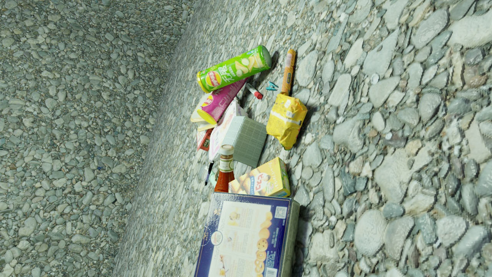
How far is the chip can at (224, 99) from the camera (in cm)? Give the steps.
Edges: (247, 77), (213, 124)
Actual size across the line of sight ≈ 18.2 cm
Size in pixels = sqrt((247 - 213)^2 + (124 - 77)^2) = 58 px
Focal length ≈ 350 px
Depth = focal length * actual size / size in pixels = 350 * 18.2 / 58 = 109.8 cm
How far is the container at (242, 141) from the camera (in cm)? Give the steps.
Edges: (252, 119), (236, 161)
Actual size across the line of sight ≈ 11.4 cm
Size in pixels = sqrt((252 - 236)^2 + (161 - 119)^2) = 45 px
Depth = focal length * actual size / size in pixels = 350 * 11.4 / 45 = 88.7 cm
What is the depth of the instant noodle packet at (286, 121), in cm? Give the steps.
Edges: (298, 98), (281, 145)
Actual size across the line of sight ≈ 10.8 cm
Size in pixels = sqrt((298 - 281)^2 + (145 - 98)^2) = 50 px
Depth = focal length * actual size / size in pixels = 350 * 10.8 / 50 = 75.6 cm
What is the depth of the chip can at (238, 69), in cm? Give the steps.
Edges: (199, 84), (270, 54)
Actual size across the line of sight ≈ 22.6 cm
Size in pixels = sqrt((270 - 199)^2 + (84 - 54)^2) = 77 px
Depth = focal length * actual size / size in pixels = 350 * 22.6 / 77 = 102.7 cm
